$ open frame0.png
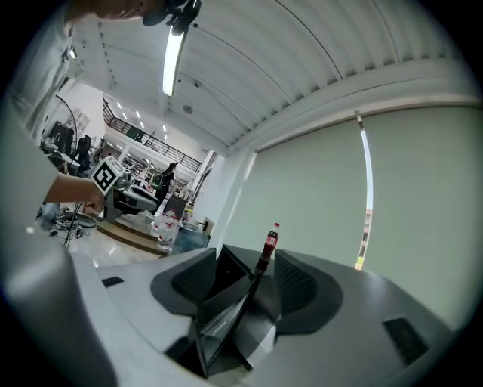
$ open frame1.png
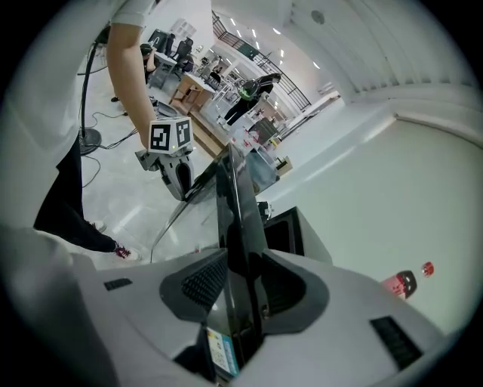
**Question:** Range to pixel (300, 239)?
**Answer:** Around 22 cm.

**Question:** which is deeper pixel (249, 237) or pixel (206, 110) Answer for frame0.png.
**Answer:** Pixel (206, 110).

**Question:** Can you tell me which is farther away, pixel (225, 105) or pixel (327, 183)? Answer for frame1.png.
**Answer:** Pixel (225, 105).

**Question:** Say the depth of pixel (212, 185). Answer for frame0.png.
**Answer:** Around 301 cm.

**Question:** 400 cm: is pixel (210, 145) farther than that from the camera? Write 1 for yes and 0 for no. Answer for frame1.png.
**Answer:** 0

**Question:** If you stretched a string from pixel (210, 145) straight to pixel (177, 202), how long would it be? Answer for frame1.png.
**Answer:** Around 137 cm.

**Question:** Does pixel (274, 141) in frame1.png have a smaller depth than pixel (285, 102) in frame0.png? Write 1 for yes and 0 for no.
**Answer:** 0

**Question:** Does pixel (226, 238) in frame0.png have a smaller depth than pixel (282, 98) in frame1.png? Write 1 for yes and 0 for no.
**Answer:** 1

